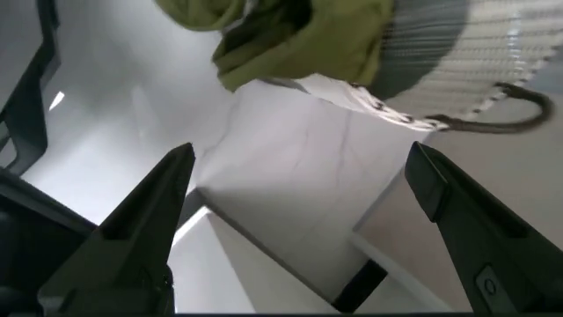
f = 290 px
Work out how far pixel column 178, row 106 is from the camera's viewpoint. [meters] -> approx. 0.637 m
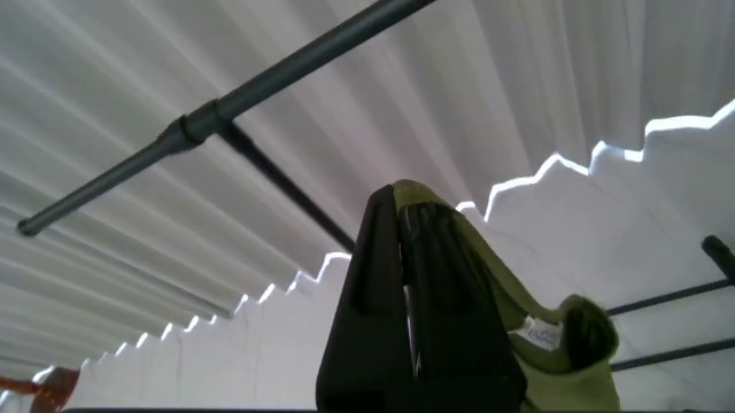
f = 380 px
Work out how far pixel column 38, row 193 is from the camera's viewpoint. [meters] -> approx. 1.188 m
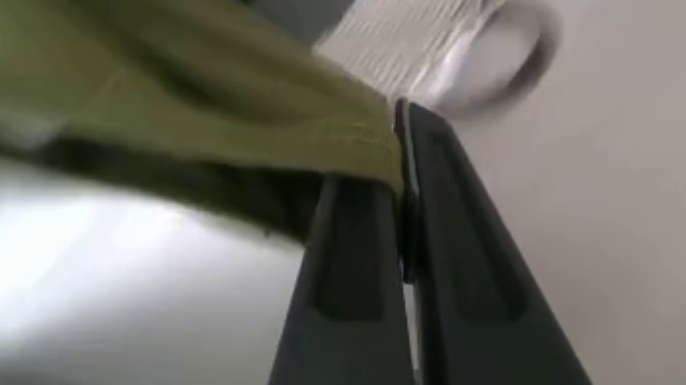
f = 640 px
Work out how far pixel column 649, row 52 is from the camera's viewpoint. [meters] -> approx. 1.007 m
